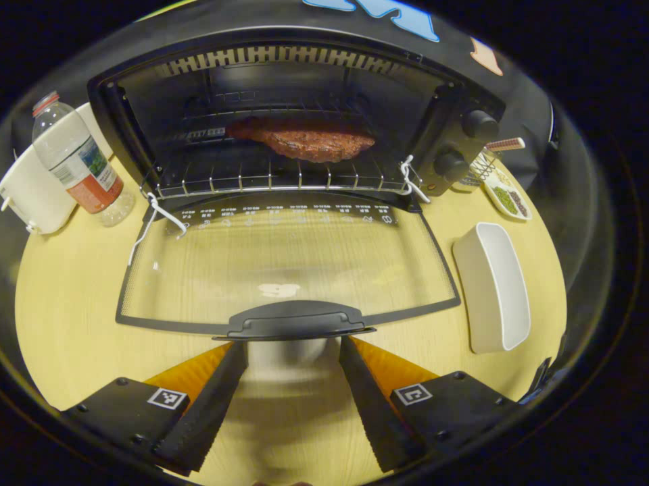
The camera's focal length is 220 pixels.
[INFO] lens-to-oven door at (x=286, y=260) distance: 188 mm
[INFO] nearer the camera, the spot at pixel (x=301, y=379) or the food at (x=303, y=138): the spot at pixel (x=301, y=379)
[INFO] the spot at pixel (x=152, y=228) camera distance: 177 mm
